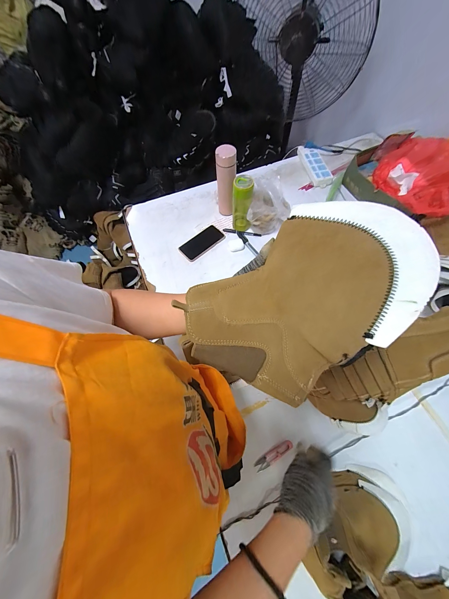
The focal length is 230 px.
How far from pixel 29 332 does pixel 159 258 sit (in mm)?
676

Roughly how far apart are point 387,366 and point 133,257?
148.2 centimetres

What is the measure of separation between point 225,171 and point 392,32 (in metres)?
0.930

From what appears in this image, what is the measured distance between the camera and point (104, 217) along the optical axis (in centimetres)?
148.8

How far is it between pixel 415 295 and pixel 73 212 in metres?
2.049

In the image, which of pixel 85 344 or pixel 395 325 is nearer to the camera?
pixel 395 325

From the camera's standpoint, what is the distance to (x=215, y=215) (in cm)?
89.6

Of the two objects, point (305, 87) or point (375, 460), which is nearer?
point (375, 460)

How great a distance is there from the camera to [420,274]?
20.6cm

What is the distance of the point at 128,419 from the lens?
8.22 inches

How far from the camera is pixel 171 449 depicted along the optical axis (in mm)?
238

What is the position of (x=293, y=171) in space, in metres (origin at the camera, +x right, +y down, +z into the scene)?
(0.305, -0.561, 0.997)

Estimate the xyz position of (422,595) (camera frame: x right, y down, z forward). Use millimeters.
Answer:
(370, 553, 423)

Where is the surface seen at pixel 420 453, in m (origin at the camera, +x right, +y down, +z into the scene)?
(0.461, 0.361, 0.533)

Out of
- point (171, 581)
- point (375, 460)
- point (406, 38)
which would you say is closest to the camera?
point (171, 581)

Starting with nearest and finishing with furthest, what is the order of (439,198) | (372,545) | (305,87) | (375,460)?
(372,545)
(375,460)
(439,198)
(305,87)

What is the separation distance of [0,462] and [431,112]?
6.051 ft

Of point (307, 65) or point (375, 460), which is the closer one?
point (375, 460)

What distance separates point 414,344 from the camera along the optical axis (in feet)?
1.212

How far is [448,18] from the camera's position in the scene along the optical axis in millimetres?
874

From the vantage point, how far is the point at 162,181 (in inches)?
57.65

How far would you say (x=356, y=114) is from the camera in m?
1.190

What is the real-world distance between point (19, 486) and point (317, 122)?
1640mm
